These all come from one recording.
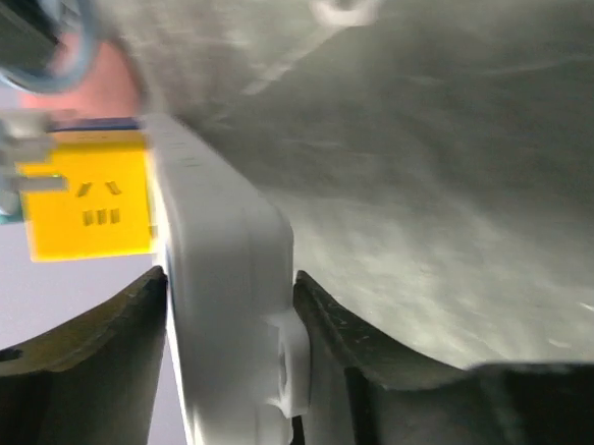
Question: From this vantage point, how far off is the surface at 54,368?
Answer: 62 mm.

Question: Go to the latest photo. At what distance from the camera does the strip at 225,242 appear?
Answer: 106 mm.

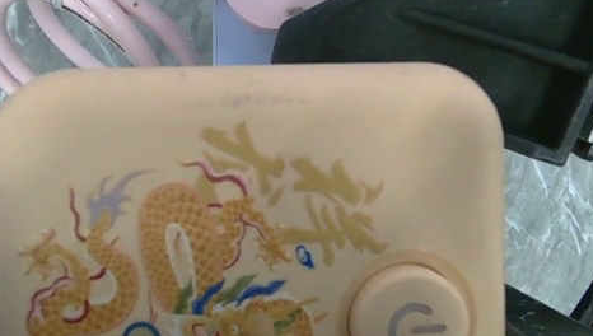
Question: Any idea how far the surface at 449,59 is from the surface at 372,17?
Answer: 22 mm.

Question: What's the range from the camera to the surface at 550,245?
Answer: 379 mm.

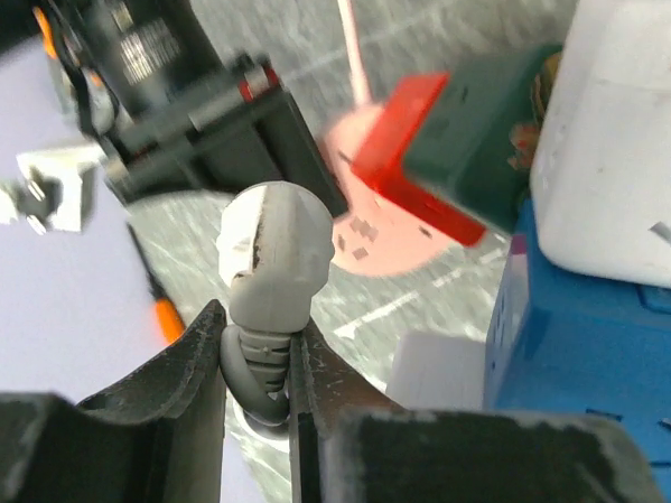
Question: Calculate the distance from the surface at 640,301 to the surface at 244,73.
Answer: 184 mm.

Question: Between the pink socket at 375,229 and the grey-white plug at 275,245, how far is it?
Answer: 183 mm.

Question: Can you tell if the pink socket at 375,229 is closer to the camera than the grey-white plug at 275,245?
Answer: No.

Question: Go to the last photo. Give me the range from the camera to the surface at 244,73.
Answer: 224 mm.

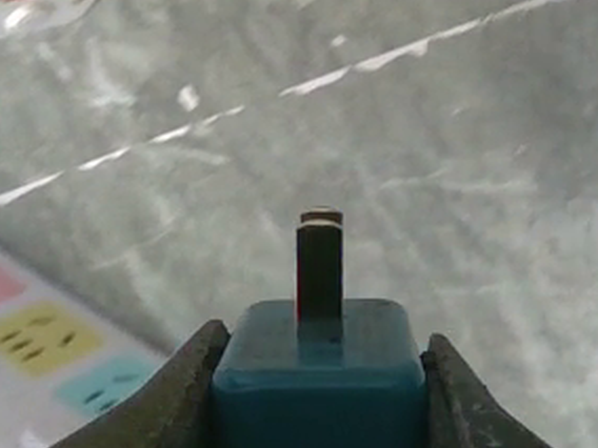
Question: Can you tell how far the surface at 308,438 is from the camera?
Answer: 110 mm.

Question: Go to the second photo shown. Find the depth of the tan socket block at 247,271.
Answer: 59 mm.

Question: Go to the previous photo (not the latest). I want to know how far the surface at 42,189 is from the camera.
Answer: 244 mm.

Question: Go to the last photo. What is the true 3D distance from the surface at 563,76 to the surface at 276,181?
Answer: 97 mm.

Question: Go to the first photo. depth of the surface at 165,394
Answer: 692 mm.

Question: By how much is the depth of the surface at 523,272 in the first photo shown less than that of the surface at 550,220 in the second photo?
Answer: 233 mm.

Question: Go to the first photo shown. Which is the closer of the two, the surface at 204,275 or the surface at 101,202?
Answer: The surface at 204,275.

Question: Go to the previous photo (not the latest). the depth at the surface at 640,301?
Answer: 108 mm.

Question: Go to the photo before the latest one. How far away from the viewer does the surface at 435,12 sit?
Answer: 294 mm.

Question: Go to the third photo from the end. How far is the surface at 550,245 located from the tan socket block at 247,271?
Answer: 372 mm.

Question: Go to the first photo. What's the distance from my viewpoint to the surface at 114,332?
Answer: 85 mm.

